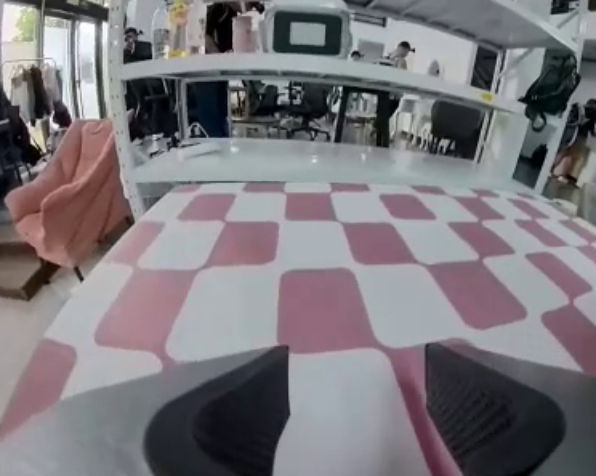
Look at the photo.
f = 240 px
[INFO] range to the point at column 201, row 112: 1874 millimetres
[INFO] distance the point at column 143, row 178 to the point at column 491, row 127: 2025 millimetres
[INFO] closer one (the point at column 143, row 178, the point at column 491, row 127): The point at column 143, row 178
